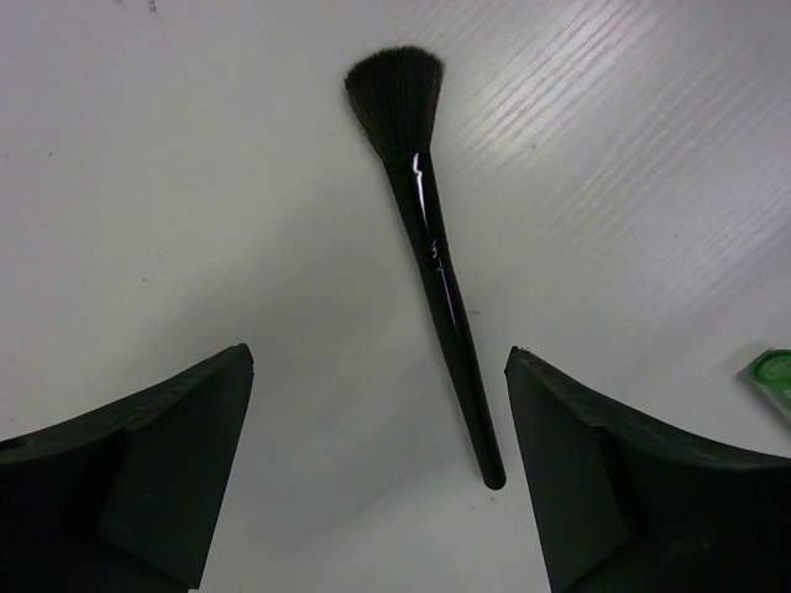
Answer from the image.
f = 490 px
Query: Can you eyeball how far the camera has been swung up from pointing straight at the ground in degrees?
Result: 14°
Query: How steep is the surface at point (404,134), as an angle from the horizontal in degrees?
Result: 3°
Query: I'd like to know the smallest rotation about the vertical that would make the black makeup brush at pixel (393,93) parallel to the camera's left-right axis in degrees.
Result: 80°
